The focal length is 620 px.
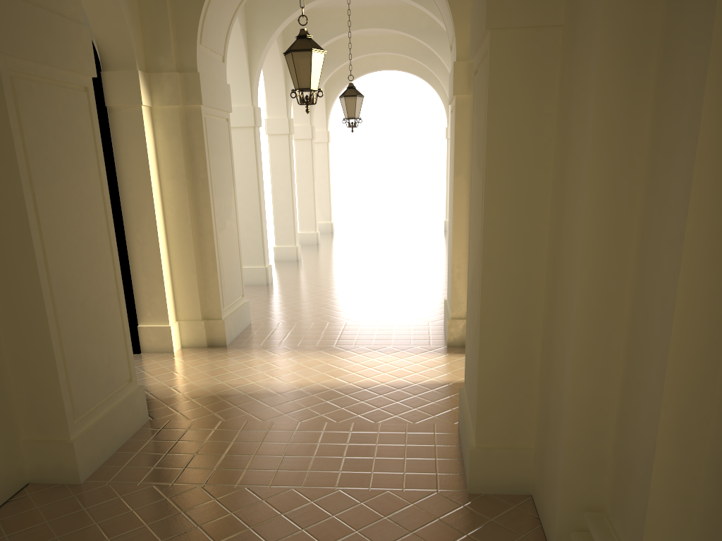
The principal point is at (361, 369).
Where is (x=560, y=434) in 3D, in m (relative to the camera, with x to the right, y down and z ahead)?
(1.36, 0.45, 4.21)

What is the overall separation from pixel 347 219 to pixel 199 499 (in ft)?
91.8

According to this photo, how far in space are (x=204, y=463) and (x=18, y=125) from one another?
10.7 feet

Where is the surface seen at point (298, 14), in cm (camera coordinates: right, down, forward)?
(-134, -763, 1327)

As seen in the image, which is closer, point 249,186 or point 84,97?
point 84,97

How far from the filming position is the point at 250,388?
26.2 feet

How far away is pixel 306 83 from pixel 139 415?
166 inches

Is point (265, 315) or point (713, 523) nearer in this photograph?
point (713, 523)

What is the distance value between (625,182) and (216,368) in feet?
21.2

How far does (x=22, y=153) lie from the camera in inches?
192

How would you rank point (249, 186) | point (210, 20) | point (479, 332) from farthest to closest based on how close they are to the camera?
point (249, 186)
point (210, 20)
point (479, 332)

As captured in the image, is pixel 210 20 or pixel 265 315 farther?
pixel 265 315

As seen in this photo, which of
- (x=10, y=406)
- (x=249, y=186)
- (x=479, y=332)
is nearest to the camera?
(x=479, y=332)

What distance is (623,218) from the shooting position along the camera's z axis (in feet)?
11.8

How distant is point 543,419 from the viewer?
187 inches

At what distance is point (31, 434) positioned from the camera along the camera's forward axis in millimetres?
5588

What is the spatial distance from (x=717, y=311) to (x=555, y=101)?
2129 millimetres

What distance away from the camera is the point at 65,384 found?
5476mm

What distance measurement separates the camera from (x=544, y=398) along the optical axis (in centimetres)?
473

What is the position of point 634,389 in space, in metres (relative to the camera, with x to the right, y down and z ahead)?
(1.57, 0.12, 3.54)

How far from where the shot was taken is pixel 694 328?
9.88ft

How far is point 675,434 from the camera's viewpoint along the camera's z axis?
3194 mm

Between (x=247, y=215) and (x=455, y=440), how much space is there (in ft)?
32.4
